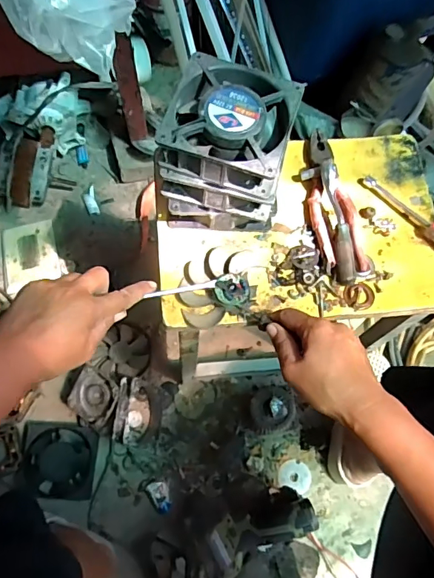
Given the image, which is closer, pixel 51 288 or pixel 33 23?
pixel 33 23

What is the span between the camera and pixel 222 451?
2.784 ft

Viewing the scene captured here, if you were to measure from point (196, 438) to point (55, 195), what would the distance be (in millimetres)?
610

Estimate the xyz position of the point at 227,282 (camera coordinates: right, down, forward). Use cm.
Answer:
(1.1, -0.7, 49.5)

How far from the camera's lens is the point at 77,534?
2.339 ft

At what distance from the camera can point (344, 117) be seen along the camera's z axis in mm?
1017

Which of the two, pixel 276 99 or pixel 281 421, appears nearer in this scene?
pixel 276 99

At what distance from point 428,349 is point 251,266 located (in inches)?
22.59

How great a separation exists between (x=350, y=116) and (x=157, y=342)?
24.90 inches

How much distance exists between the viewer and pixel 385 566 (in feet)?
1.600

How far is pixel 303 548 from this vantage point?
31.65 inches

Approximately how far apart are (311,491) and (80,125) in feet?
2.994

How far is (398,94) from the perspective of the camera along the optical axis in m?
0.977

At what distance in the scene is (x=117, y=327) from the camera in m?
0.919

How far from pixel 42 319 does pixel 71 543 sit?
1.560 feet

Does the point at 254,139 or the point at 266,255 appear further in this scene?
the point at 266,255

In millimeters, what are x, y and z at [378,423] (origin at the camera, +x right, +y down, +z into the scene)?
(133, 111, 387)

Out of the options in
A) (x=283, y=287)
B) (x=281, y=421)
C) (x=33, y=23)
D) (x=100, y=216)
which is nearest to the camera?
(x=33, y=23)

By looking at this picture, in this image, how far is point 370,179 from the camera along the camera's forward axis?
569 mm

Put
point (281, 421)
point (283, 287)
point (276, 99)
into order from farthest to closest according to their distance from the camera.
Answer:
point (281, 421) → point (283, 287) → point (276, 99)

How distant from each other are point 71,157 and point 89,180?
71mm

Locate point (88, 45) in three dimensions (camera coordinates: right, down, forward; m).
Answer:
(-0.106, -0.201, 0.387)

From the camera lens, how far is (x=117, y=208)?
3.408 ft
